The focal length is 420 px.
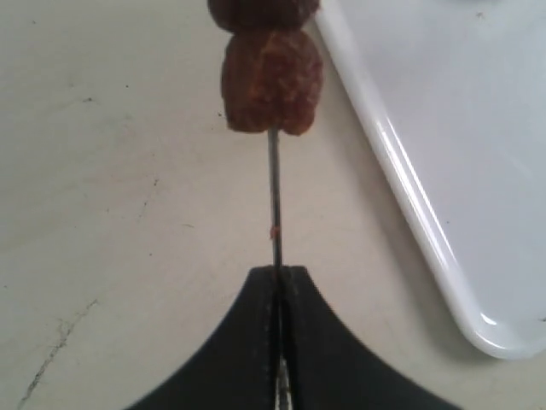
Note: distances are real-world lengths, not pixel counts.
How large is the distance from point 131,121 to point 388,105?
148mm

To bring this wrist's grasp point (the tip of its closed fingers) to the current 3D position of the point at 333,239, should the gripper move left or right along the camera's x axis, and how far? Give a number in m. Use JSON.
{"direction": "right", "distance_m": 0.033}

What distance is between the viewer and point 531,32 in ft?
0.839

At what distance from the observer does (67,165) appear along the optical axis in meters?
0.234

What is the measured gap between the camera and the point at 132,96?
240 mm

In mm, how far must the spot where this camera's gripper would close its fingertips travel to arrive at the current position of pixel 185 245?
123

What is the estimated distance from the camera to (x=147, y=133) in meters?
0.238

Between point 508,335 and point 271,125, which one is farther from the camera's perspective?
point 508,335

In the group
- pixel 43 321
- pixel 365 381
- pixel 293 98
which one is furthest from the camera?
pixel 43 321

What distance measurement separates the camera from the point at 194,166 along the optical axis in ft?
0.778

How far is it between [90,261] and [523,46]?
0.279 meters

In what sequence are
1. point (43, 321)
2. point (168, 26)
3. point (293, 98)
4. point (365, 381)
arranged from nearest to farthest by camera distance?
point (365, 381)
point (293, 98)
point (43, 321)
point (168, 26)

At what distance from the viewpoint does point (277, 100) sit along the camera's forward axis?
0.097 meters

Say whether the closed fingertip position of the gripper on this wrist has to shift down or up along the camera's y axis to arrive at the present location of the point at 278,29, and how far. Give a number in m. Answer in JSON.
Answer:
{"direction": "up", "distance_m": 0.067}

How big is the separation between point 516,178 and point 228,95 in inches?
8.25

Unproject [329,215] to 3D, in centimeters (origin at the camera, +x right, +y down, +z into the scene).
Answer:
(3.3, 1.7, 23.9)

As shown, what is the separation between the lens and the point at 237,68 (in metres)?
0.099

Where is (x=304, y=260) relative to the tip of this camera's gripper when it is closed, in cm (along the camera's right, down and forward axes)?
(1.7, 1.0, 11.5)

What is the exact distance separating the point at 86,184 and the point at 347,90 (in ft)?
0.511

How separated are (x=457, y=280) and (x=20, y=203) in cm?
24.2

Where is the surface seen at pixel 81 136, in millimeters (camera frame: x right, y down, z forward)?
(-106, -28, 236)

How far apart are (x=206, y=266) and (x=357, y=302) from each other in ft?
0.282

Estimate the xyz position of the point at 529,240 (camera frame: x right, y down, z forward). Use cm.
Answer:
(14.7, 3.1, 24.2)

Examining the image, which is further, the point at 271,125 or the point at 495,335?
the point at 495,335

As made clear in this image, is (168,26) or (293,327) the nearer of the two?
(293,327)

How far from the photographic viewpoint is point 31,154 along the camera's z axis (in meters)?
0.233

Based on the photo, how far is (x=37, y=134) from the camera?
235 millimetres
